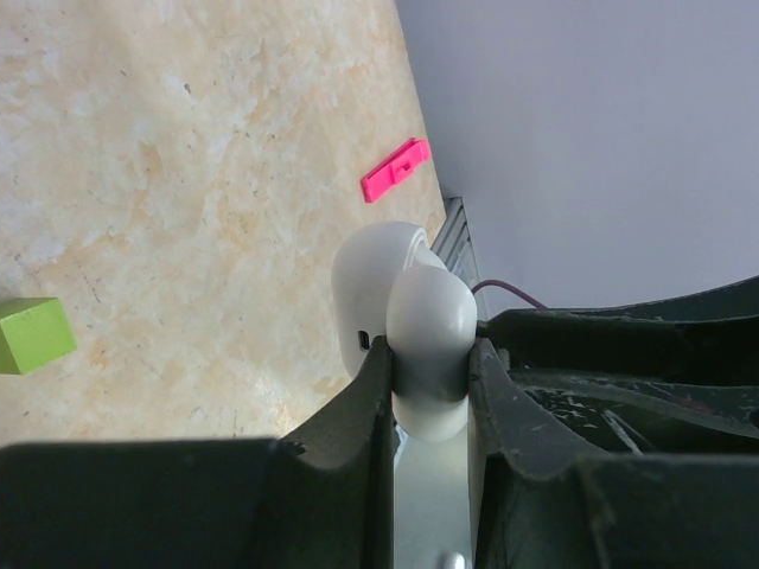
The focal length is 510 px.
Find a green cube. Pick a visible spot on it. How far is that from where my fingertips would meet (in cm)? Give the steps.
Where the fingertips would meet: pixel (436, 351), depth: about 14.9 cm
Green cube: pixel (20, 337), depth: about 20.8 cm
Forward = object depth - fingertip depth = 20.8 - 14.9 = 5.9 cm
Right of the fingertips: about -17.0 cm
Down from the fingertips: about 0.2 cm
Total distance = sqrt(forward^2 + right^2 + down^2) = sqrt(5.9^2 + (-17.0)^2 + 0.2^2) = 18.0 cm
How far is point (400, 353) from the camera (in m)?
0.130
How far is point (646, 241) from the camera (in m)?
0.769
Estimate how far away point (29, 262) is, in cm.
23.4
